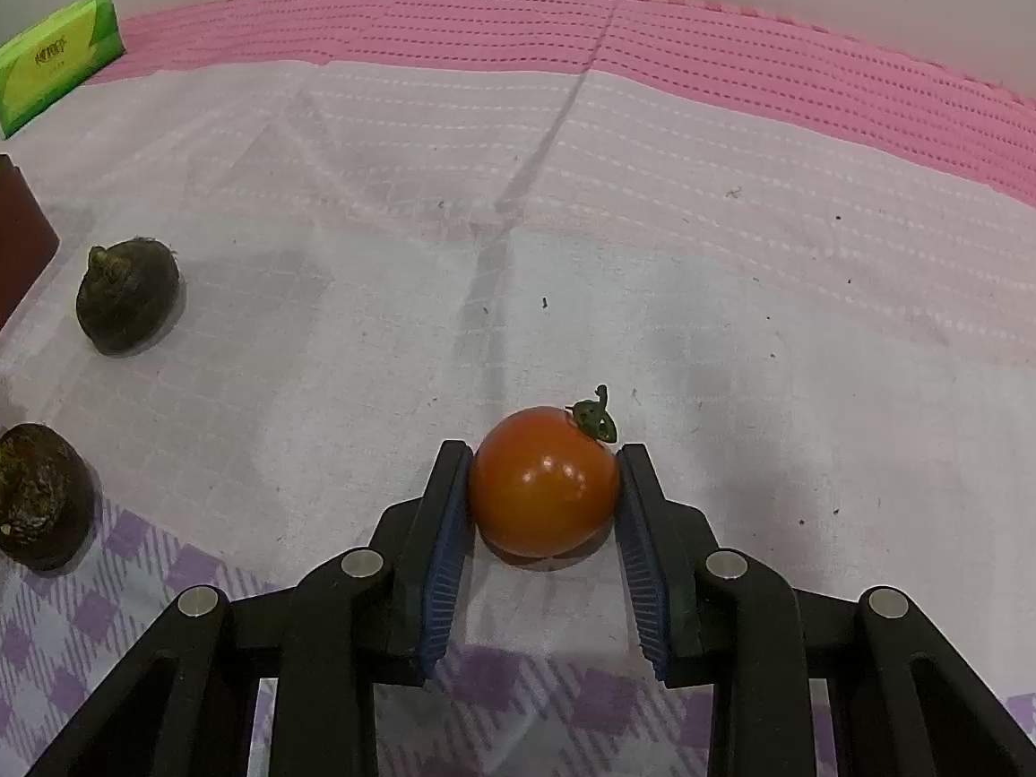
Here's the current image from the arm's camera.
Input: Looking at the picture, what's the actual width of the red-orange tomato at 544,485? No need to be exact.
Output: 3 cm.
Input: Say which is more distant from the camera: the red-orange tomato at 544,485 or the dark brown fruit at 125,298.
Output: The dark brown fruit.
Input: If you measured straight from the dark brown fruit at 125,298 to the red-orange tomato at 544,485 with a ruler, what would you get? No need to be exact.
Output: 14 cm.
